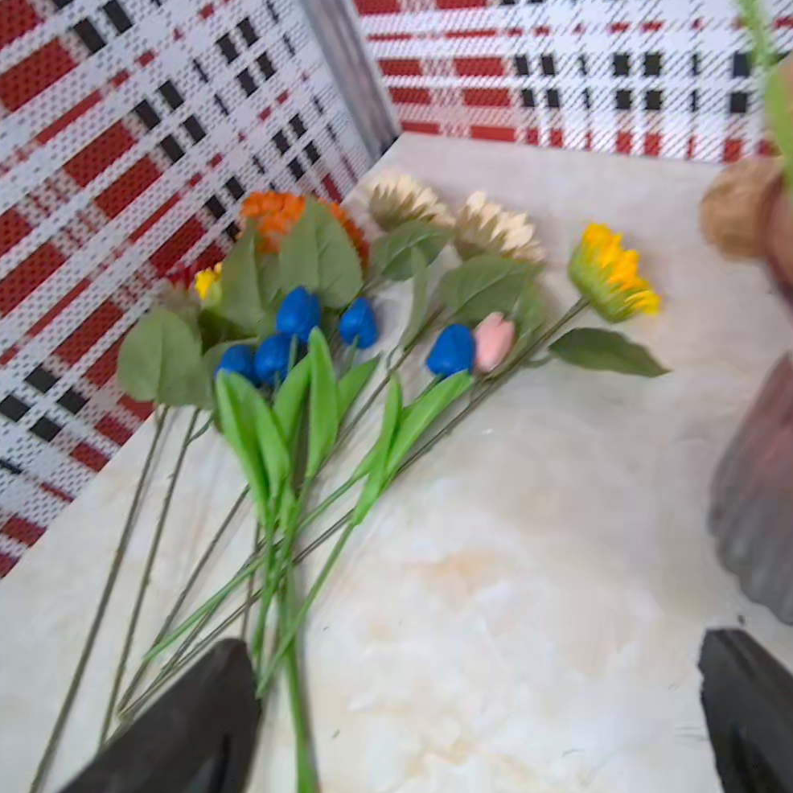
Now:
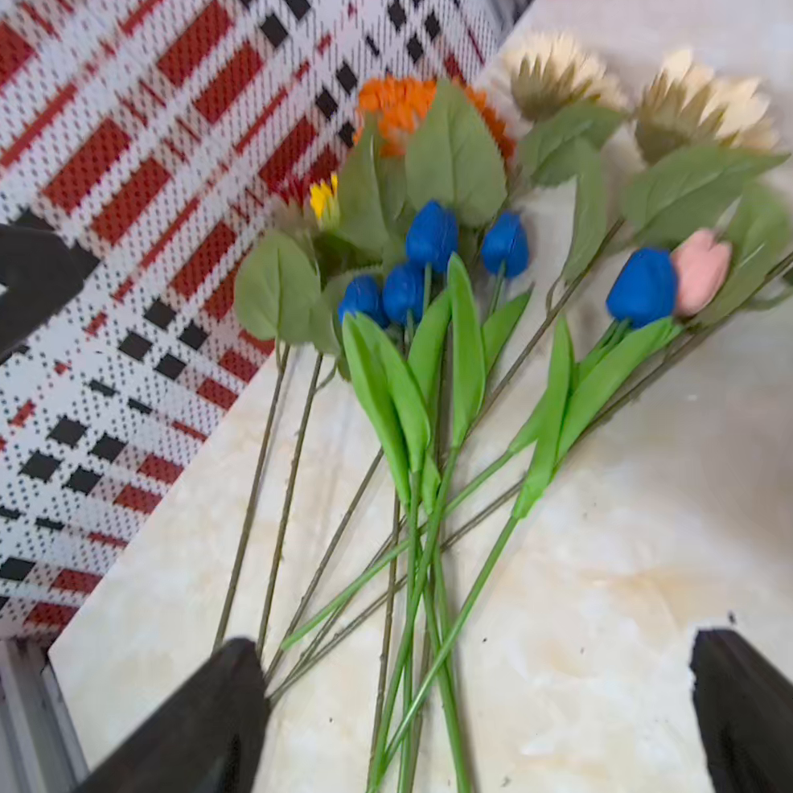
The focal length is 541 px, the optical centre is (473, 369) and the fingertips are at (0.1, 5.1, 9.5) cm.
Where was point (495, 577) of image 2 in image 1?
[333, 578]
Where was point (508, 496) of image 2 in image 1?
[351, 514]
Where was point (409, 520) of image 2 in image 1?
[267, 540]
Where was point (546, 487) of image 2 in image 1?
[377, 501]
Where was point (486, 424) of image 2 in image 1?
[336, 459]
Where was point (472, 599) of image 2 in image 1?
[312, 596]
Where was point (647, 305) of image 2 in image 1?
[452, 362]
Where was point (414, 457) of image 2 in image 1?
[274, 485]
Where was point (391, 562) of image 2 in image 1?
[249, 576]
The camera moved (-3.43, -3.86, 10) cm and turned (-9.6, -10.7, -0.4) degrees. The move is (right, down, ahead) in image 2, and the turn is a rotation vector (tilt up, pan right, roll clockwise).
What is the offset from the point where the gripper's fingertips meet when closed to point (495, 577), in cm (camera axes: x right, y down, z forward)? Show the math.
Match in image 1: (333, 578)
Lens distortion: small
Corrected for the turn = (333, 578) rotated by (9.6, 10.7, 0.4) degrees = (440, 474)
Parallax in y = 474 − 577 = -103 px
Pixels from centre = 474 − 369 = 105 px
Depth = (focal length × move down − pixels from centre × move ahead) ÷ parallax = (541 × (-3.86) − 105 × 10) ÷ (-103) = (-2088.26 − 1050) ÷ (-103) = -3138.26 ÷ (-103) = 30.5 cm
Right of the camera ≈ 1.2 cm
Down from the camera ≈ 11.0 cm
From the fingertips = (right, down, depth) − fingertips = (1.2, 11.0, 30.5) − (0.1, 5.1, 9.5) = (1.1, 5.9, 21.0) cm
Would closing now pinch that exact spot? no
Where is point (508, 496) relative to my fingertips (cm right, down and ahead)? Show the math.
Match in image 1: (351, 514)
Lens distortion: small
Corrected for the turn = (351, 514) rotated by (9.6, 10.7, 0.4) degrees = (456, 417)
Parallax in y = 417 − 496 = -79 px
Pixels from centre = 417 − 369 = 48 px
Depth = (focal length × move down − pixels from centre × move ahead) ÷ parallax = (541 × (-3.86) − 48 × 10) ÷ (-79) = (-2088.26 − 480) ÷ (-79) = -2568.26 ÷ (-79) = 32.5 cm
Right of the camera ≈ 2.1 cm
Down from the camera ≈ 7.1 cm
From the fingertips = (right, down, depth) − fingertips = (2.1, 7.1, 32.5) − (0.1, 5.1, 9.5) = (2.0, 2.0, 23.0) cm
Would closing now pinch that exact spot? no
